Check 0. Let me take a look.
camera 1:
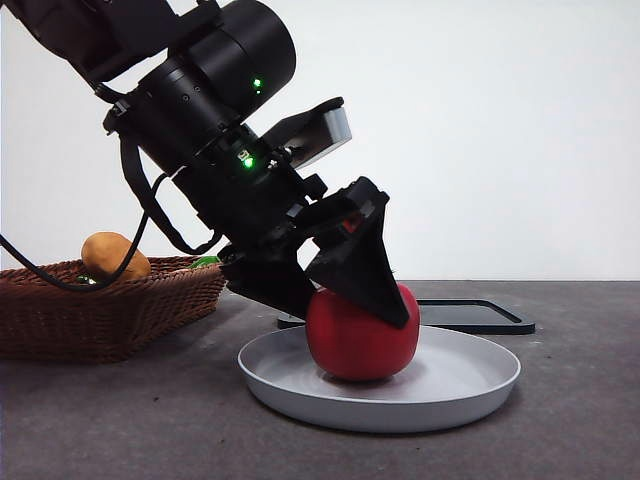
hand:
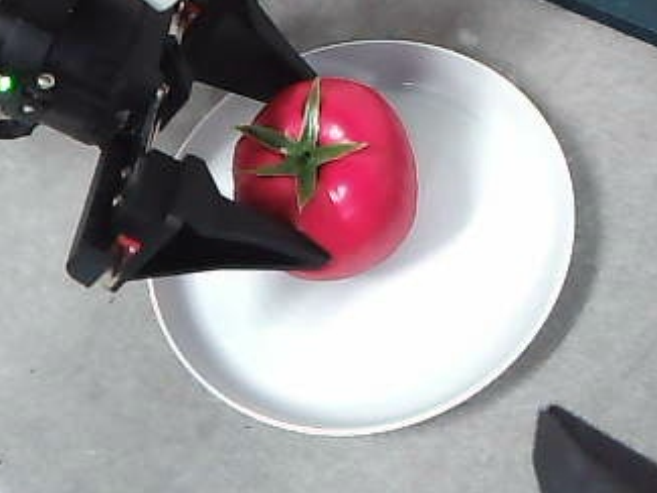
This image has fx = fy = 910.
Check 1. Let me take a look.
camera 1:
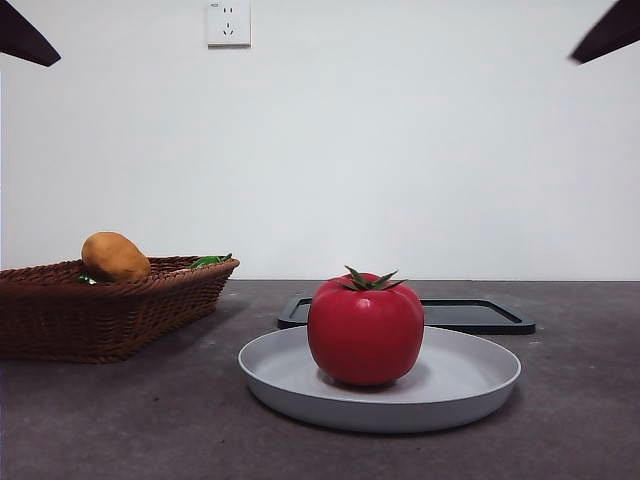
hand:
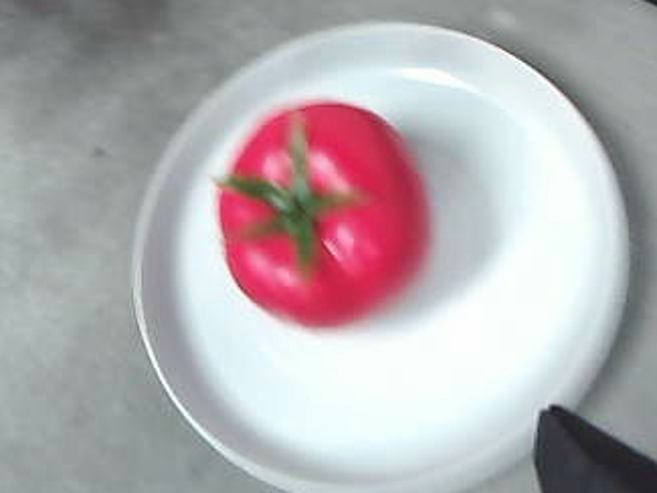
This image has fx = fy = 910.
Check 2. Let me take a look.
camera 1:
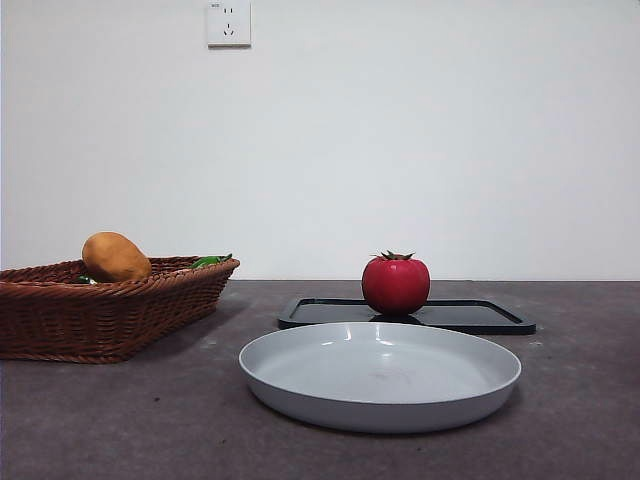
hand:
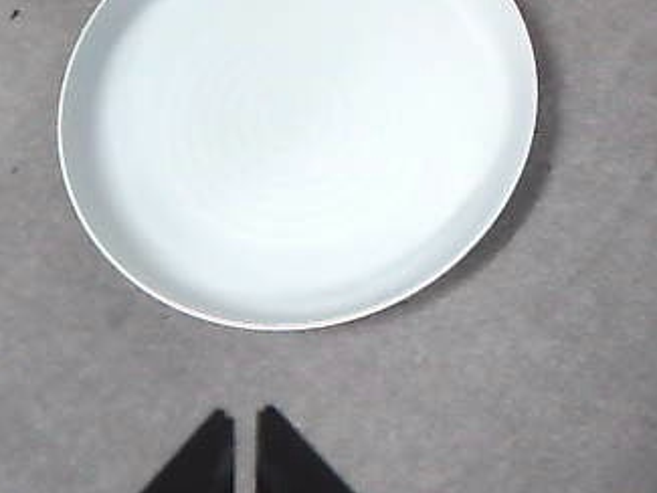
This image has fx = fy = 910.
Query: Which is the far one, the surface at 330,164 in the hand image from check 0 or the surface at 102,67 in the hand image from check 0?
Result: the surface at 330,164 in the hand image from check 0
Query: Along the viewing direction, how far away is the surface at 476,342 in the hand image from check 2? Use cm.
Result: about 33 centimeters
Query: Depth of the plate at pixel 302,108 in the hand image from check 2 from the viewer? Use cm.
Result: about 36 centimeters
